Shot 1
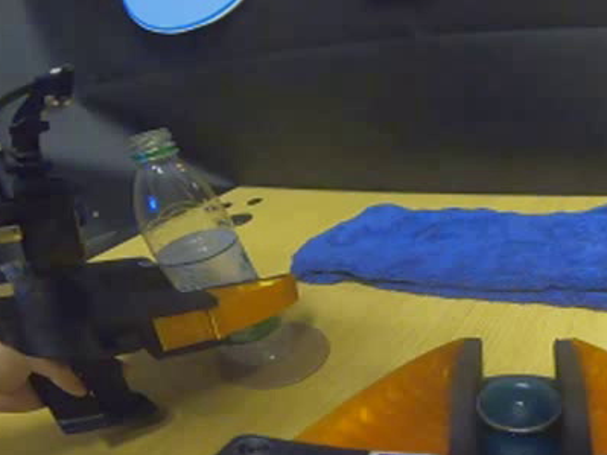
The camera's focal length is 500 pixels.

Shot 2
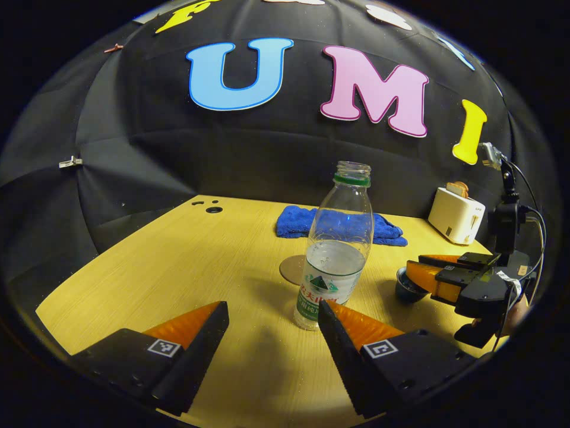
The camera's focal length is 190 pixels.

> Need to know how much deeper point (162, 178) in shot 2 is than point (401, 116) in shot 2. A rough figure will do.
It's 17 centimeters farther away.
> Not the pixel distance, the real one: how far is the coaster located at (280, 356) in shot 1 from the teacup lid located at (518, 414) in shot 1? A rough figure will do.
Roughly 29 centimeters in a straight line.
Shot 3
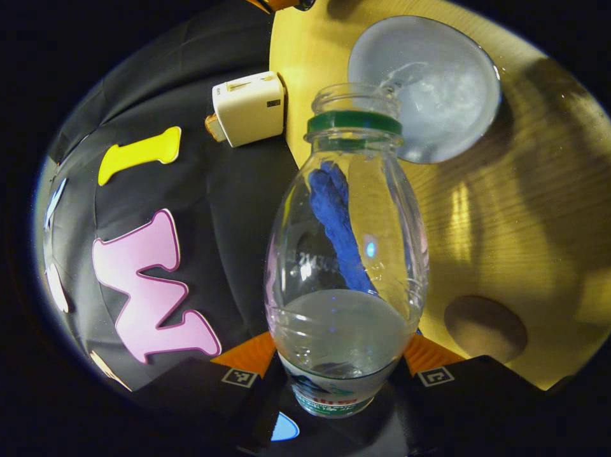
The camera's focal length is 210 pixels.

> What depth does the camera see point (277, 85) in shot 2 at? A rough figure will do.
Roughly 42 centimeters from the viewpoint.
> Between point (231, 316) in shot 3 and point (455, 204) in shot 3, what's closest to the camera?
Point (455, 204) in shot 3 is in front.
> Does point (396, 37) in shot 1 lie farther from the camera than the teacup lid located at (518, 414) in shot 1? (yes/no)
yes
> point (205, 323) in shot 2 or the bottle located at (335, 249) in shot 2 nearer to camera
point (205, 323) in shot 2
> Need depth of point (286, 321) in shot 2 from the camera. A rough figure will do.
About 22 centimeters from the camera.
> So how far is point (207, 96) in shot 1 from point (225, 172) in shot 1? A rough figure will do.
Close to 15 centimeters.
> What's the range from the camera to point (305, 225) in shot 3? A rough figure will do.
About 6 centimeters from the camera.
